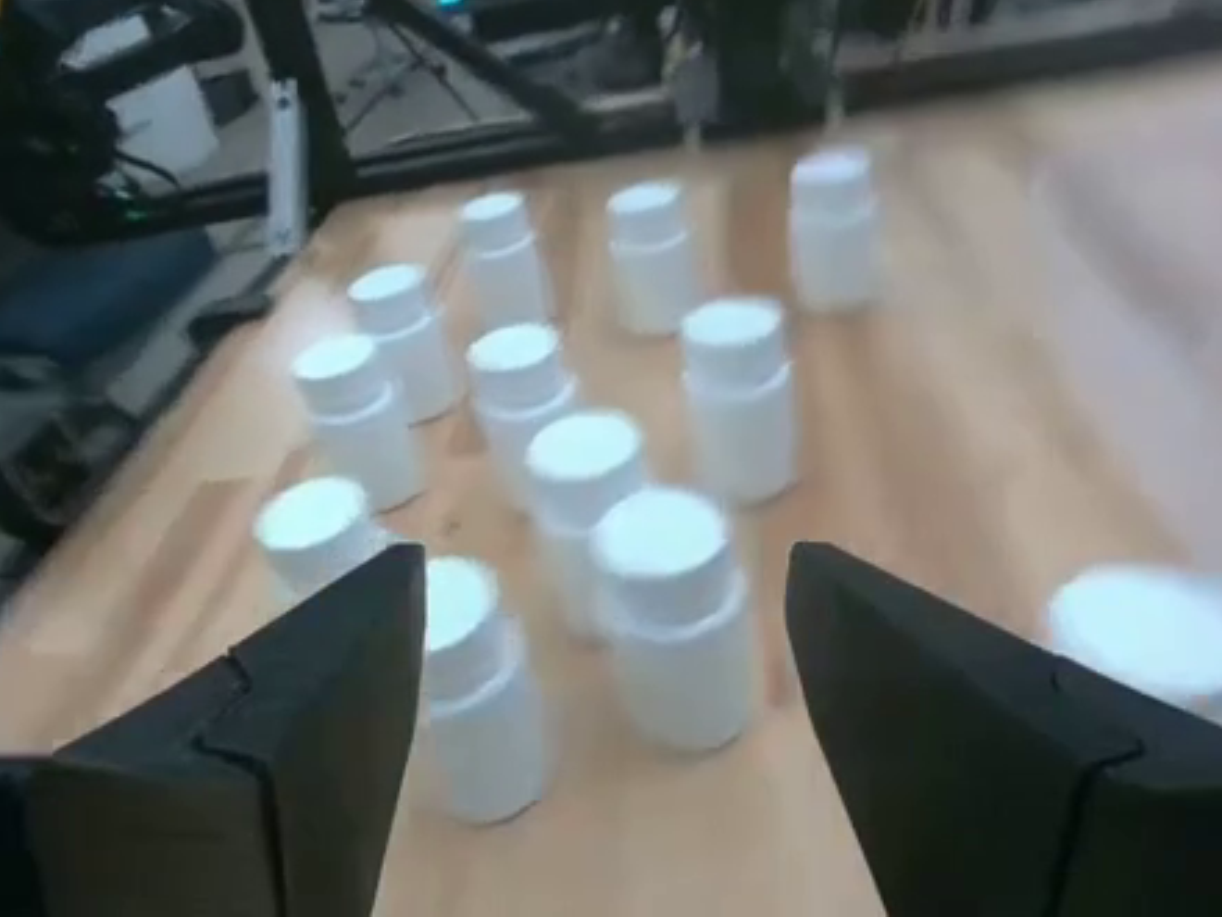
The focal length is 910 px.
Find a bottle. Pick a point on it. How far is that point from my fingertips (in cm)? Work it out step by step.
Where the fingertips would meet: at (609, 576), depth ≈ 10.9 cm
Bottle: at (362, 429), depth ≈ 37.2 cm
Forward = object depth − fingertip depth = 37.2 − 10.9 = 26.3 cm
Right of the fingertips ≈ -7.6 cm
Down from the fingertips ≈ -1.6 cm
Total distance = √(forward² + right² + down²) = √(26.3² + (-7.6)² + (-1.6)²) = 27.4 cm
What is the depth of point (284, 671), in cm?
7.1
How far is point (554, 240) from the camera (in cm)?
61.4
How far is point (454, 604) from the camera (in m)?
0.235
